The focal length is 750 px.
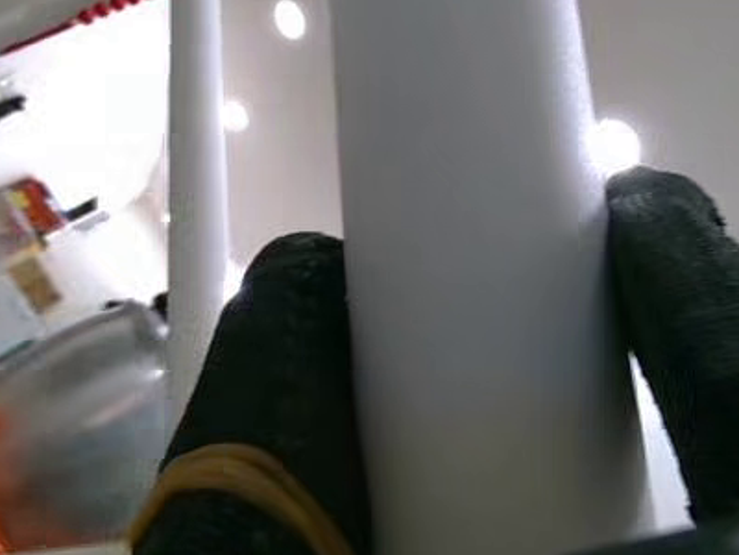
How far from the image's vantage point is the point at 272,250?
0.085 meters

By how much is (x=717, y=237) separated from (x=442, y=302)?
26mm

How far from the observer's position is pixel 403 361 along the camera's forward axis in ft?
0.243

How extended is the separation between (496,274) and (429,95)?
19mm

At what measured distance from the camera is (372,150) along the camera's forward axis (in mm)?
78

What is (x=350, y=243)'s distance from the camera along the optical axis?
8.0cm

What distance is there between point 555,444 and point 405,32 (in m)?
0.044

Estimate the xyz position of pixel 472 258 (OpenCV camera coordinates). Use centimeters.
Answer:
(1.0, -0.2, 7.4)

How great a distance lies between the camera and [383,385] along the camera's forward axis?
0.075m

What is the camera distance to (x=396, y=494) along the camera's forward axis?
0.241 feet

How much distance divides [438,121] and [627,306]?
0.085 ft

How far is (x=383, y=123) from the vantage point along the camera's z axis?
3.04 inches

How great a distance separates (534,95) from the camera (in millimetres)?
74

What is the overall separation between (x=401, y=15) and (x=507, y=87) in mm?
14

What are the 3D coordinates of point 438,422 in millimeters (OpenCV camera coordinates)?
(7, 14, 72)

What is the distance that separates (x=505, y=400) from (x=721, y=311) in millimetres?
22

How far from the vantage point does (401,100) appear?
0.076m

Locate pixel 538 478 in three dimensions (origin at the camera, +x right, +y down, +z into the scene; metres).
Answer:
(0.016, 0.019, 0.073)
